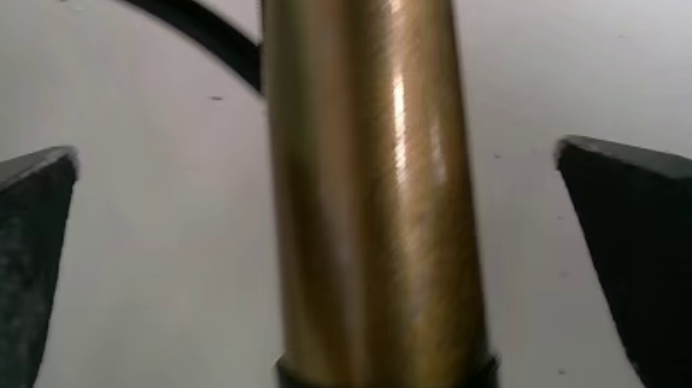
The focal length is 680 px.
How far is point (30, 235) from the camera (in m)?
0.080
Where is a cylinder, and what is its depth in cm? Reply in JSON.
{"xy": [382, 297], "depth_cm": 7.0}
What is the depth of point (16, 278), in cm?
7.5
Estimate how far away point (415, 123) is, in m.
0.074
